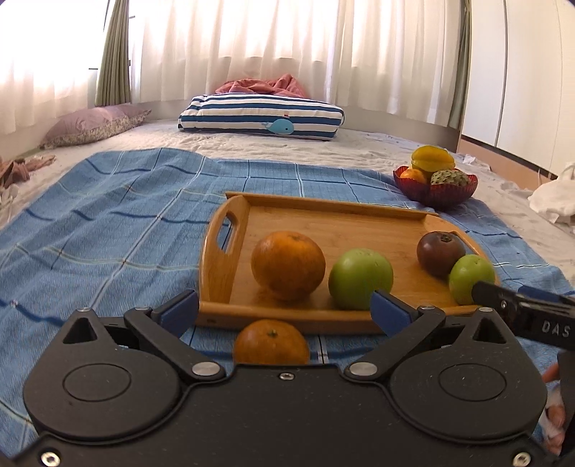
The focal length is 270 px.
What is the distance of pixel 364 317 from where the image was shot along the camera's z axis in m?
0.212

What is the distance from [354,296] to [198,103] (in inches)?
45.29

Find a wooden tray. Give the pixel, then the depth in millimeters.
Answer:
[323, 222], 399 millimeters

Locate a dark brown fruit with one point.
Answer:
[440, 253]

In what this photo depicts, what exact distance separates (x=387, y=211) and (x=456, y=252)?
17.2 centimetres

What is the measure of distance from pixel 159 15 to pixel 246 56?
2.231 ft

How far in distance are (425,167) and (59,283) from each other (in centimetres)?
70.6

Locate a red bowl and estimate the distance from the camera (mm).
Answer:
[436, 189], 506 mm

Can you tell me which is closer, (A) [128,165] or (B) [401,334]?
(B) [401,334]

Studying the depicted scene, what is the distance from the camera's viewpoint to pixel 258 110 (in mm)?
1037

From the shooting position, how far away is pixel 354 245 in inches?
13.82

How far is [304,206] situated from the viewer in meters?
0.429

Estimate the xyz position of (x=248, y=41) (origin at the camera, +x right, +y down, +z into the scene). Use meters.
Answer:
(-0.235, -1.133, 1.349)

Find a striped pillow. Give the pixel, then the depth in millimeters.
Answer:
[262,117], 1043 millimeters

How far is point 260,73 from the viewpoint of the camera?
1448 millimetres

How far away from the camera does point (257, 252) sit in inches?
9.12

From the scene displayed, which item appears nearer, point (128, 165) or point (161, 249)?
point (161, 249)

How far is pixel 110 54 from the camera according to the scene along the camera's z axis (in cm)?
109.6

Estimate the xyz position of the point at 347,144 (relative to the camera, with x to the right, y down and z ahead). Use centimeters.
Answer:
(26.0, -35.3, 109.7)

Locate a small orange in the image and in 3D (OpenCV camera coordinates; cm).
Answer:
(271,341), at (-1.0, 7.5, 16.4)

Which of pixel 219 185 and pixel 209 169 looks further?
pixel 209 169

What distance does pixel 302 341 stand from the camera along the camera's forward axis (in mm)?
173
